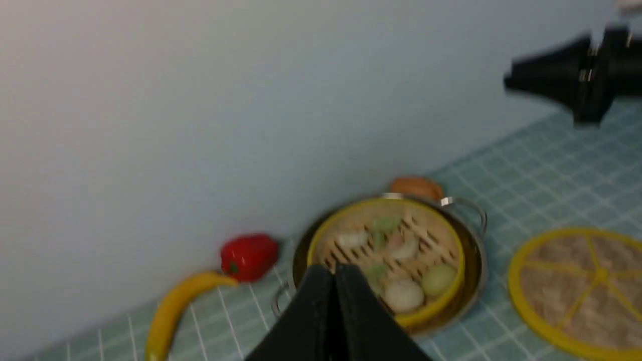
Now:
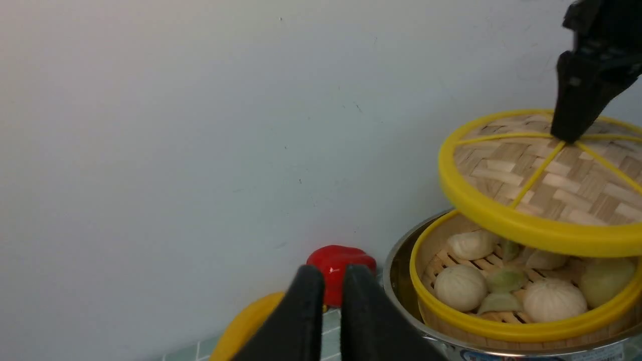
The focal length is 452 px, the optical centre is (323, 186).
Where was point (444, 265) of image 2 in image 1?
[332, 253]
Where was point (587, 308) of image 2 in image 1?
[424, 300]
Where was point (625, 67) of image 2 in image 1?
moved
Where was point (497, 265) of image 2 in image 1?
[369, 255]
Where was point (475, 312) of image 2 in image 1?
hidden
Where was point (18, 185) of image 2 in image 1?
out of view
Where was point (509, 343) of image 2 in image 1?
hidden
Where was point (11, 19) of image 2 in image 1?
out of view
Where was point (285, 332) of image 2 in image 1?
on the gripper
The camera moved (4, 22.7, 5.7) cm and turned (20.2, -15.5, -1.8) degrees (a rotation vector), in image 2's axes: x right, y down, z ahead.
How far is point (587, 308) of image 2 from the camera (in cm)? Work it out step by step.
Same point in image 1: (424, 300)
Lens distortion: small
With the camera's turn undone = (424, 300) rotated by (-20.2, 15.5, 1.8) degrees = (592, 531)
Shift in y = 531 - 308 = 223 px
Pixels from centre = 531 - 186 = 345 px
Depth = (focal length * move down - pixels from centre * move ahead) / shift = (452 * 22.7 - 345 * 5.7) / 223 = (10260.4 - 1966.5) / 223 = 8293.9 / 223 = 37.2 cm
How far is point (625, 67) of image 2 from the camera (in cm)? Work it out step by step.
Same point in image 1: it moved, so can't triangulate
Depth ≈ 31.9 cm
